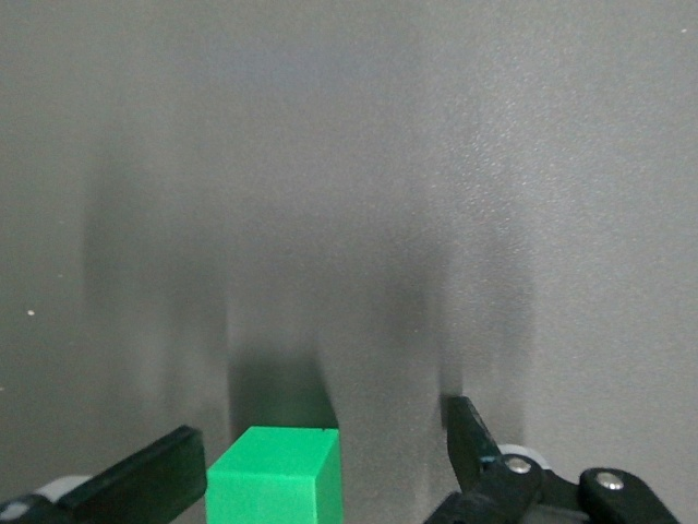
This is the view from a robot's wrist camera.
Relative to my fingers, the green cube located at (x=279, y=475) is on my left.
